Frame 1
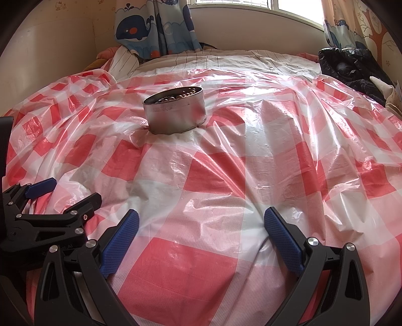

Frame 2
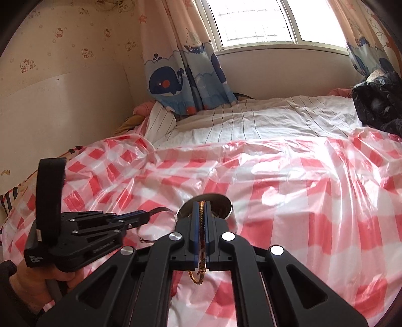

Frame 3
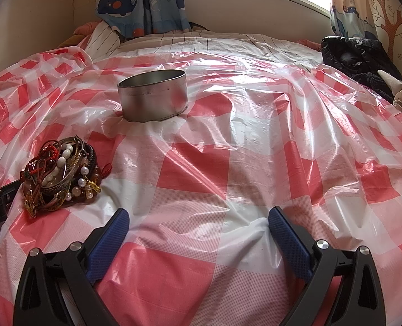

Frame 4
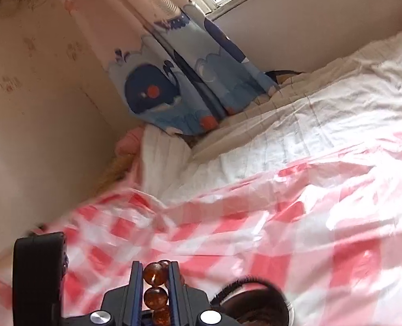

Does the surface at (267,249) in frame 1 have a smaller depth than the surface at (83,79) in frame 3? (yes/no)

yes

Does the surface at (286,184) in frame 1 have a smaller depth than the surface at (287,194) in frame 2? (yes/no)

yes

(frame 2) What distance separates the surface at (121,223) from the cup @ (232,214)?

15.8 cm

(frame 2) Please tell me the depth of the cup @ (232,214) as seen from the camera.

22.6 cm

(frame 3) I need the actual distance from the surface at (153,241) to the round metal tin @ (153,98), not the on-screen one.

15.9 cm

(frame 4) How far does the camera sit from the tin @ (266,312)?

20.8 cm

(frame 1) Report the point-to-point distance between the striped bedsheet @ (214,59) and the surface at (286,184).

74.0 cm

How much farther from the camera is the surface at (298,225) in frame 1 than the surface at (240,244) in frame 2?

2.2 cm

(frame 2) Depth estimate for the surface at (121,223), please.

15.8 cm

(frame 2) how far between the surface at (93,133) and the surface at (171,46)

74.9 cm

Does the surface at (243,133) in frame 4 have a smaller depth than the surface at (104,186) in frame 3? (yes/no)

no

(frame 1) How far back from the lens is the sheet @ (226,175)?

14.6 cm

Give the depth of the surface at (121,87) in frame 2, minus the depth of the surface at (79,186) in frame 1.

88.2 cm

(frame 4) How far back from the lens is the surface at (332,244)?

24.4 cm

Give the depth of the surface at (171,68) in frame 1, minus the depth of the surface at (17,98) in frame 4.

-30.0 cm

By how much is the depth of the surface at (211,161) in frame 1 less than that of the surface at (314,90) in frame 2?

59.1 cm

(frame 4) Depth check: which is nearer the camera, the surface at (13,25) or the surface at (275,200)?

the surface at (275,200)

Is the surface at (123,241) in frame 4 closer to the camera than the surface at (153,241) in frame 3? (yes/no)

no

